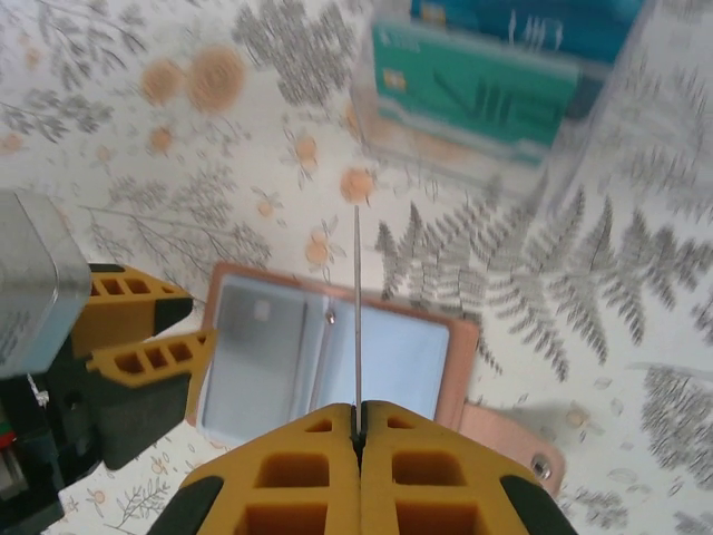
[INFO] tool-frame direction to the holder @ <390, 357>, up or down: down
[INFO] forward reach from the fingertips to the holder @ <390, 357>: 5 inches
